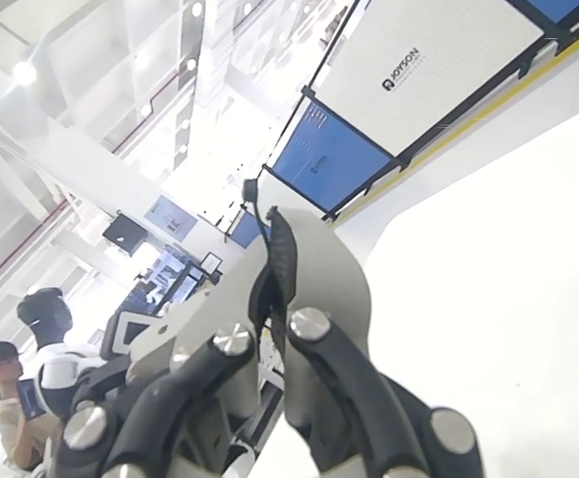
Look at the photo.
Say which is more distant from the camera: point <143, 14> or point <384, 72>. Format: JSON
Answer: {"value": "point <143, 14>"}
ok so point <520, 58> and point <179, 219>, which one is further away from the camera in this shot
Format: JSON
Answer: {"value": "point <179, 219>"}
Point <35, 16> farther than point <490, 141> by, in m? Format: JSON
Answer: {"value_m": 3.32}
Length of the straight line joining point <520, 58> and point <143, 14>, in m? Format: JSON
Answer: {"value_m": 7.09}
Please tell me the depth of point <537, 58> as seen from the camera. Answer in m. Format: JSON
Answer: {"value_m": 2.20}
